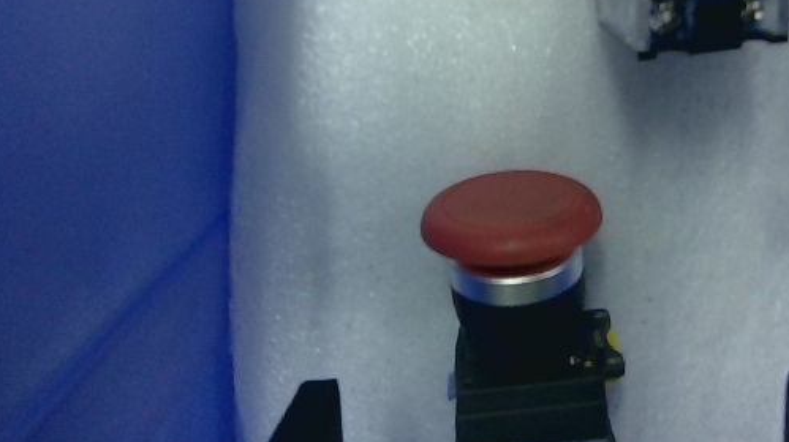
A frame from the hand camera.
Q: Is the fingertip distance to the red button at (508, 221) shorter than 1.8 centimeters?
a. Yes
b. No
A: b
